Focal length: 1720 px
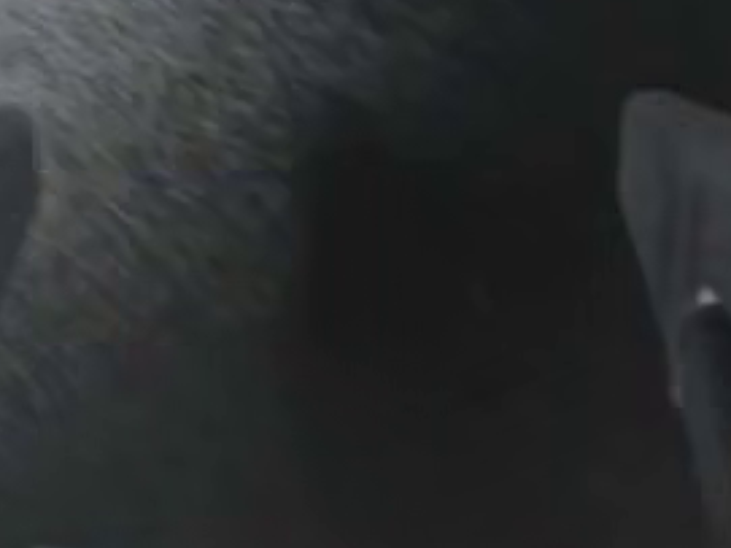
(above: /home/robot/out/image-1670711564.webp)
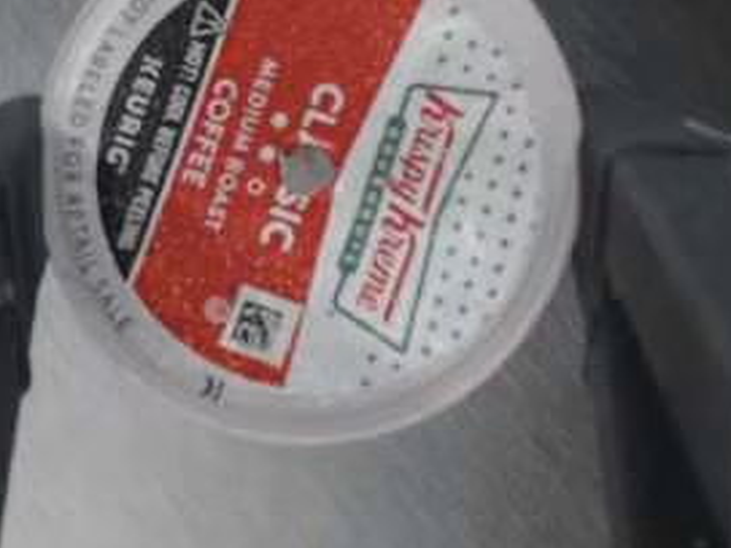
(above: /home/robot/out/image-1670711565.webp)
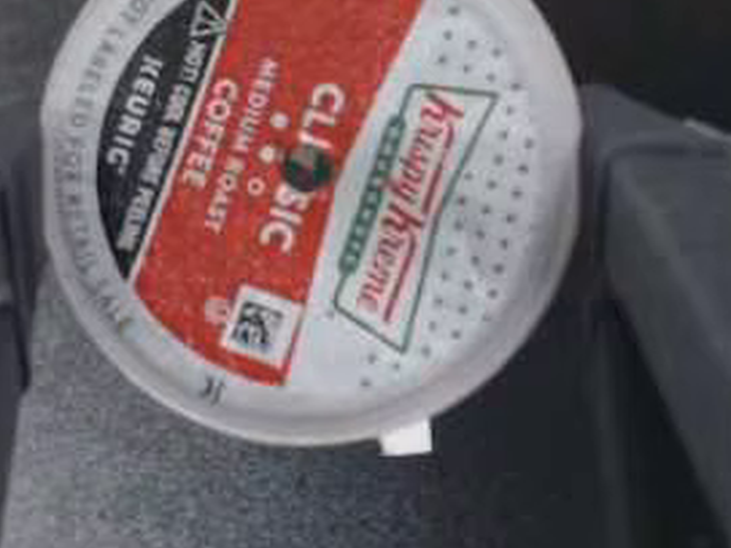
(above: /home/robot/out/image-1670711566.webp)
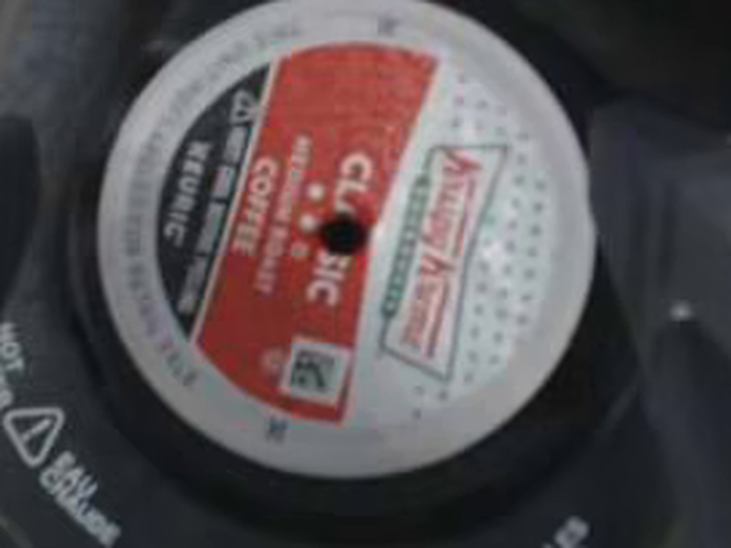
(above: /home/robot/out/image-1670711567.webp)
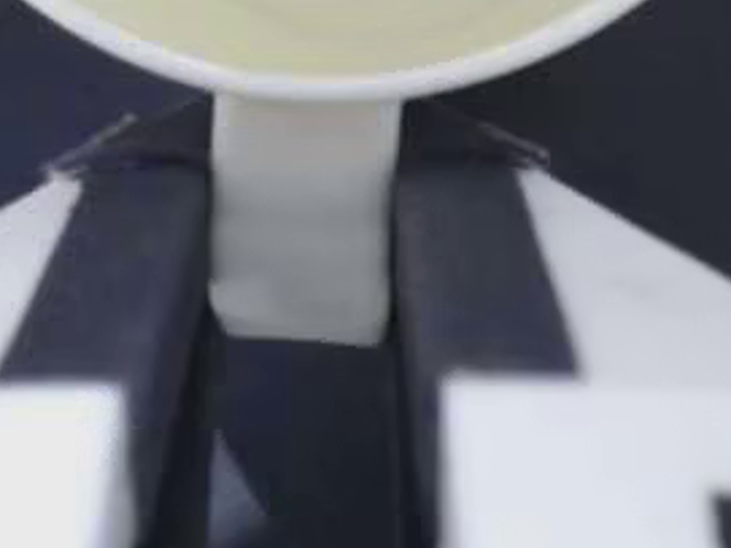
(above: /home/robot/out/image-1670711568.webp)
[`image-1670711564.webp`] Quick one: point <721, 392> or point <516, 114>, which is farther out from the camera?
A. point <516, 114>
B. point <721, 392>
A
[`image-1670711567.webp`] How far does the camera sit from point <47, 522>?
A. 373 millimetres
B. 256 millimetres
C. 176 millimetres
C
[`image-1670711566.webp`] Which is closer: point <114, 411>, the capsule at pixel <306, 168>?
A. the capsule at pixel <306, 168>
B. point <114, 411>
A
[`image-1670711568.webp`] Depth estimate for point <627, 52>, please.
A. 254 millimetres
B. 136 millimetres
A
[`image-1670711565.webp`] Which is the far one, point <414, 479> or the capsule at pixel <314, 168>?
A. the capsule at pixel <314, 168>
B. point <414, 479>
B
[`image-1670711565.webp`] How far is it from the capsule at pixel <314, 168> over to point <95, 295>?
18 millimetres
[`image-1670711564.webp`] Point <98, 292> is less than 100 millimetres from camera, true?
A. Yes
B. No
B
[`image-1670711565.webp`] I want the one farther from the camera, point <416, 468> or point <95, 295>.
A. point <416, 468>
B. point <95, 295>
A
